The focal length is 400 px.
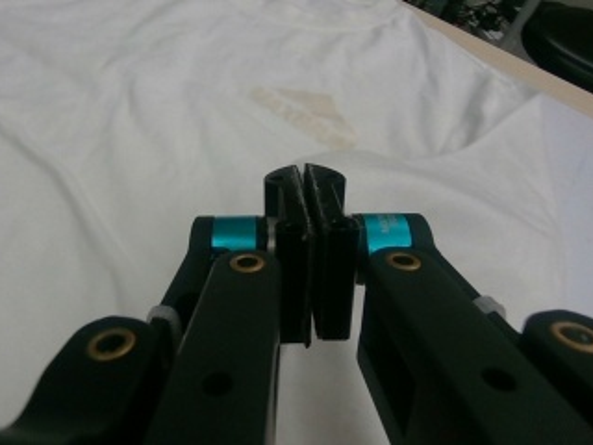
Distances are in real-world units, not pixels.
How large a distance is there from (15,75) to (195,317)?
0.849 ft

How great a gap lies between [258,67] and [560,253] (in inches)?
8.68

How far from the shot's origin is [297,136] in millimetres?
247

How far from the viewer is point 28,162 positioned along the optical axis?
202 millimetres

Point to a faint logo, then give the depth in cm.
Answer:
[306,115], 26.2 cm

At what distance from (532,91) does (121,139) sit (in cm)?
30.7

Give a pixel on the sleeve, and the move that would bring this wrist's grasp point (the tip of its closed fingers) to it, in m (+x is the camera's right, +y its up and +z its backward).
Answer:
(469, 175), offset (0.107, 0.036, -0.146)

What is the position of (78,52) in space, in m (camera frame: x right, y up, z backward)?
(-0.145, 0.113, -0.258)

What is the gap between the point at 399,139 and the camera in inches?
10.46

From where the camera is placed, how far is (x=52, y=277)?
0.556ft

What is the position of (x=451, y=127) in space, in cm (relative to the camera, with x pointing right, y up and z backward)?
(10.5, 6.5, -28.3)

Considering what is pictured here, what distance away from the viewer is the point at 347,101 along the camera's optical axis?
10.97 inches

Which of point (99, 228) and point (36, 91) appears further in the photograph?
point (36, 91)

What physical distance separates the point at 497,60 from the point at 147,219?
1.056 feet

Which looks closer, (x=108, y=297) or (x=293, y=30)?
(x=108, y=297)

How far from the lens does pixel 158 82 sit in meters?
0.255

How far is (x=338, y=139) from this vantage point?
0.254 meters

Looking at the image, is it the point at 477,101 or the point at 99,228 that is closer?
the point at 99,228

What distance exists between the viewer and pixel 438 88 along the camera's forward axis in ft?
1.009
